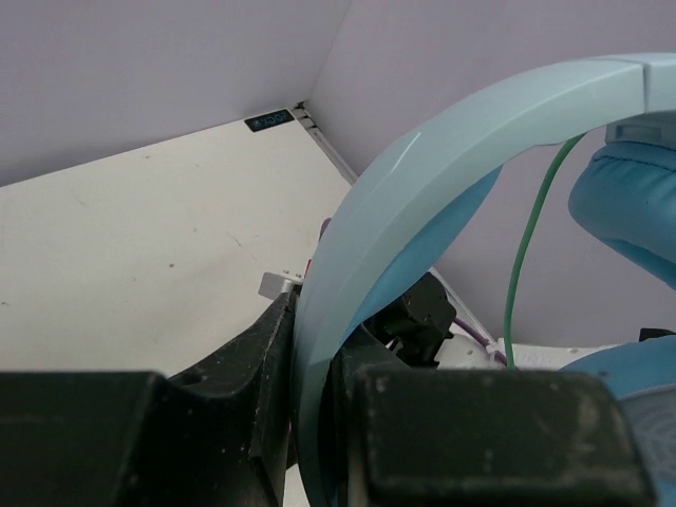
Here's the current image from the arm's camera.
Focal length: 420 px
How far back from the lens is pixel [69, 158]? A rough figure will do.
about 62 cm
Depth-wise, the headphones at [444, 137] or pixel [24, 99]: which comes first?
the headphones at [444, 137]
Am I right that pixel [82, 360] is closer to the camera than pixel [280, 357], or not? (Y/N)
N
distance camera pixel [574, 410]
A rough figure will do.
about 3 cm
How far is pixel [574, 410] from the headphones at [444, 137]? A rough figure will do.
about 7 cm
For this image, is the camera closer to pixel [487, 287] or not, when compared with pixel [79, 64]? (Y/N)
N
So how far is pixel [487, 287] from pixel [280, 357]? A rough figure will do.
about 76 cm
